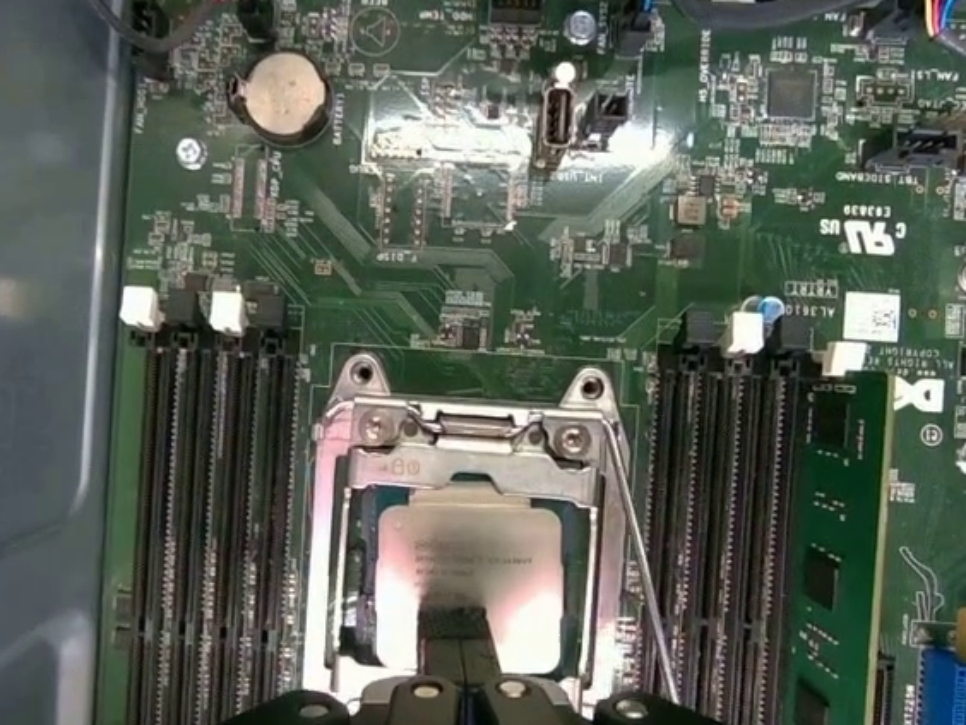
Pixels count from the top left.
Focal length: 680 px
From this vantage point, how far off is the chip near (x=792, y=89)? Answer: Approx. 16.3 cm
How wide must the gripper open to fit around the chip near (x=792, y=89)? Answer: Approx. 1.2 cm
